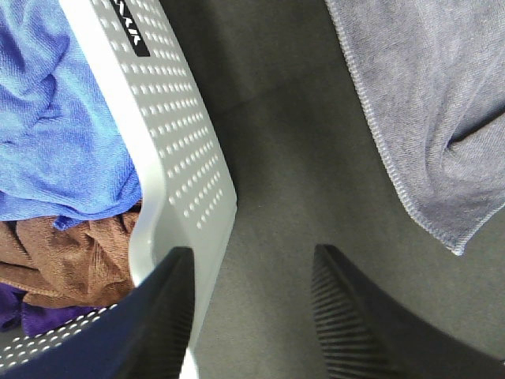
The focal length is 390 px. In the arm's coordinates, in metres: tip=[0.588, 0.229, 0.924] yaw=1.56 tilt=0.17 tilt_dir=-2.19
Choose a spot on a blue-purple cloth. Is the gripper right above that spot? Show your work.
Blue-purple cloth: at (37, 320)
Where the gripper would land: (281, 149)
Offset right in the picture ≈ -0.173 m
Offset up in the picture ≈ -0.125 m
Picture right, in the arm's axes = (cos(yaw), sin(yaw)) = (cos(1.56), sin(1.56)) = (0.011, 1.000)
Picture up, in the arm's axes = (-sin(yaw), cos(yaw)) = (-1.000, 0.011)
Move = offset right · picture right + offset up · picture up = -0.173 · (0.011, 1.000) + (-0.125) · (-1.000, 0.011) = (0.123, -0.174) m
Goal = tip + move = (0.588, 0.229) + (0.123, -0.174) = (0.711, 0.055) m
Distance to move = √(0.123² + (-0.174)²) = 0.213 m
Lined up (within 0.02 m)? 0.213 ≥ 0.02, so no
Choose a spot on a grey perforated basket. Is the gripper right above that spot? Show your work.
Grey perforated basket: at (132, 50)
Where the gripper would land: (281, 149)
Offset right in the picture ≈ -0.064 m
Offset up in the picture ≈ 0.067 m
Picture right, in the arm's axes = (cos(yaw), sin(yaw)) = (cos(1.56), sin(1.56)) = (0.011, 1.000)
Picture up, in the arm's axes = (-sin(yaw), cos(yaw)) = (-1.000, 0.011)
Move = offset right · picture right + offset up · picture up = -0.064 · (0.011, 1.000) + 0.067 · (-1.000, 0.011) = (-0.068, -0.063) m
Goal = tip + move = (0.588, 0.229) + (-0.068, -0.063) = (0.520, 0.166) m
Distance to move = √((-0.068)² + (-0.063)²) = 0.093 m
Lined up (within 0.02 m)? 0.093 ≥ 0.02, so no
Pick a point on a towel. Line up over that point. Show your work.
Towel: at (424, 59)
Where the gripper would land: (281, 149)
Offset right in the picture ≈ 0.097 m
Offset up in the picture ≈ 0.069 m
Picture right, in the arm's axes = (cos(yaw), sin(yaw)) = (cos(1.56), sin(1.56)) = (0.011, 1.000)
Picture up, in the arm's axes = (-sin(yaw), cos(yaw)) = (-1.000, 0.011)
Move = offset right · picture right + offset up · picture up = 0.097 · (0.011, 1.000) + 0.069 · (-1.000, 0.011) = (-0.068, 0.098) m
Goal = tip + move = (0.588, 0.229) + (-0.068, 0.098) = (0.520, 0.327) m
Distance to move = √((-0.068)² + 0.098²) = 0.119 m
Lined up before the move (within 0.02 m)? 0.119 ≥ 0.02, so no
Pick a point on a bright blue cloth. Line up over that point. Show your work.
Bright blue cloth: at (67, 169)
Where the gripper would land: (281, 149)
Offset right in the picture ≈ -0.140 m
Offset up in the picture ≈ -0.008 m
Picture right, in the arm's axes = (cos(yaw), sin(yaw)) = (cos(1.56), sin(1.56)) = (0.011, 1.000)
Picture up, in the arm's axes = (-sin(yaw), cos(yaw)) = (-1.000, 0.011)
Move = offset right · picture right + offset up · picture up = -0.140 · (0.011, 1.000) + (-0.008) · (-1.000, 0.011) = (0.006, -0.140) m
Goal = tip + move = (0.588, 0.229) + (0.006, -0.140) = (0.594, 0.089) m
Distance to move = √(0.006² + (-0.140)²) = 0.140 m
Lined up before the move (within 0.02 m)? 0.140 ≥ 0.02, so no
